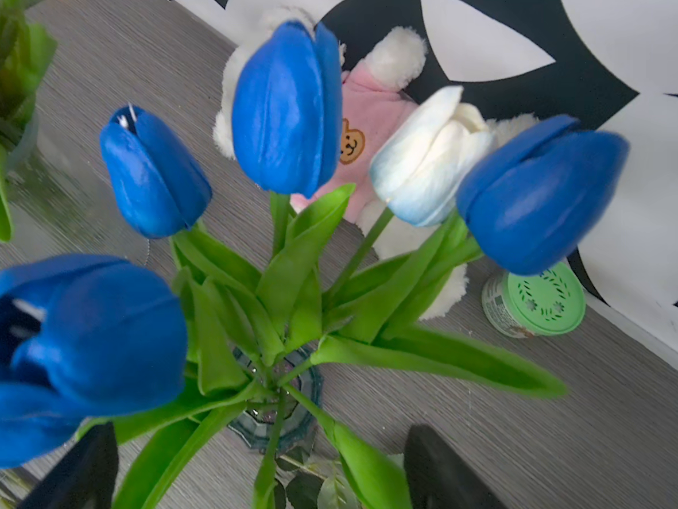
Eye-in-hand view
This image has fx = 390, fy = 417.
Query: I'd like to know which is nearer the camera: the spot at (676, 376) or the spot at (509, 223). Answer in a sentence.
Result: Looking at the spot at (676, 376) and the spot at (509, 223), the camera sits closer to the spot at (509, 223).
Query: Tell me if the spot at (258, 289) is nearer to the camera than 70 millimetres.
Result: No
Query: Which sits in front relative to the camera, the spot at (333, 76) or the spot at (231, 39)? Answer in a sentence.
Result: In the comparison between the spot at (333, 76) and the spot at (231, 39), the closer to the camera is the spot at (333, 76).
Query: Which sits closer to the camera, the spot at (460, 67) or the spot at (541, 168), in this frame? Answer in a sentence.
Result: In the comparison between the spot at (460, 67) and the spot at (541, 168), the closer to the camera is the spot at (541, 168).
